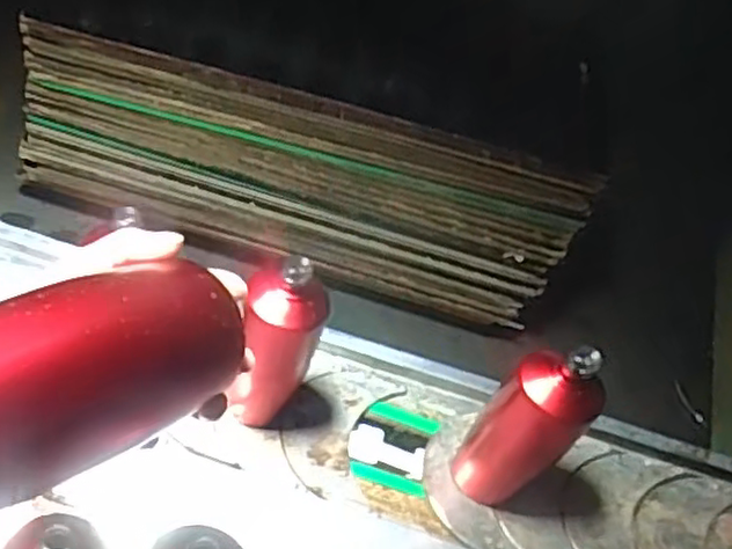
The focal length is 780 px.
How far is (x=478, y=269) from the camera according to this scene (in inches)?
69.00

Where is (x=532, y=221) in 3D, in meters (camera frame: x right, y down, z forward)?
(0.321, -0.095, 1.679)

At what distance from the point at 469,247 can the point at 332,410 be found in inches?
37.07

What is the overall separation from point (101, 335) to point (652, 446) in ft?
2.460

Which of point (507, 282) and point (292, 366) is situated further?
point (507, 282)

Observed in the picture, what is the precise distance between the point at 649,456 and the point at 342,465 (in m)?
0.343

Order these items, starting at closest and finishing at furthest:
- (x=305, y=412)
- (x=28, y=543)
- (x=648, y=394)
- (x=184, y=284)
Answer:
(x=184, y=284) < (x=28, y=543) < (x=305, y=412) < (x=648, y=394)

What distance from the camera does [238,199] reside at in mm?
1708

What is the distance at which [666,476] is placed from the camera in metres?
0.884

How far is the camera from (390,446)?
84.2 centimetres

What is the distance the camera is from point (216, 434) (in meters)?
0.780

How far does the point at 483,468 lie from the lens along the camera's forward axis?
0.782 metres

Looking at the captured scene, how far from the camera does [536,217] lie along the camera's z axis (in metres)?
1.674

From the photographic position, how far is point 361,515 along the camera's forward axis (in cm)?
75.5

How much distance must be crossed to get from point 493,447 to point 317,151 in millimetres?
960

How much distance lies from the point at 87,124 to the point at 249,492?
1113 millimetres

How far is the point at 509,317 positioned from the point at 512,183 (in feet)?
1.128

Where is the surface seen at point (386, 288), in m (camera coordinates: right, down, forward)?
(0.037, 0.039, 1.834)

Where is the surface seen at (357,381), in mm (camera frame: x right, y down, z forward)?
(-12, 122, 878)

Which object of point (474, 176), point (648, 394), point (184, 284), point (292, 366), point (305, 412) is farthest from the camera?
point (648, 394)

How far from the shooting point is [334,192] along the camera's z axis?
1673 mm

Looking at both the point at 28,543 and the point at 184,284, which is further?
the point at 28,543

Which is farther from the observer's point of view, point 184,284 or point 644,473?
point 644,473
